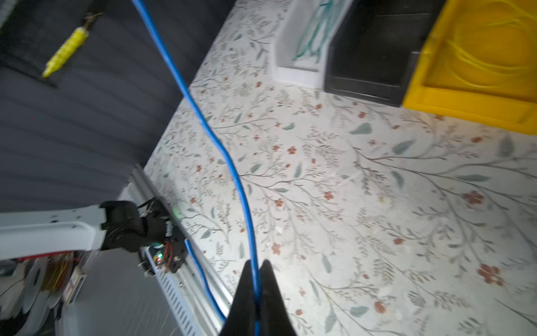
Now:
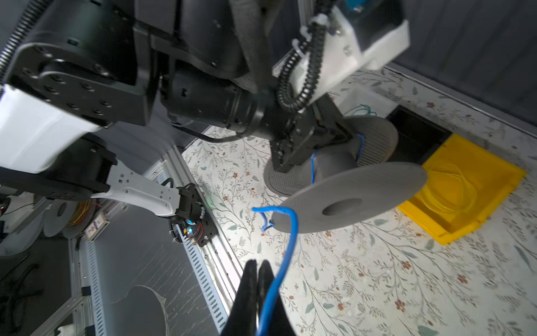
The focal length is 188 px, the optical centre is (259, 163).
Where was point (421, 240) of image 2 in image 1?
[486, 147]
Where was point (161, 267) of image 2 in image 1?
[137, 314]
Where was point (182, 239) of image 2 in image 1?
[155, 270]
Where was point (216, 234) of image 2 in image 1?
[189, 250]
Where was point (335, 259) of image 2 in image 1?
[348, 230]
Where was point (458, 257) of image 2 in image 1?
out of view
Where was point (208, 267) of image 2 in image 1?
[186, 298]
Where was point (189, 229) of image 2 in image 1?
[159, 255]
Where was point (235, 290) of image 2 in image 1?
[221, 318]
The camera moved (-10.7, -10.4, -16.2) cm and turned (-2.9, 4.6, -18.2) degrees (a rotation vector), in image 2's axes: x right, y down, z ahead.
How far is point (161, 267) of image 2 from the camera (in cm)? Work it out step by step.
In image 1: (137, 314)
Lens distortion: small, but non-square pixels can throw off triangulation
Estimated depth ≈ 60.1 cm
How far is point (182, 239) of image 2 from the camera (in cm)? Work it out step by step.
In image 1: (155, 270)
Lens distortion: small, but non-square pixels can throw off triangulation
Estimated depth ≈ 61.6 cm
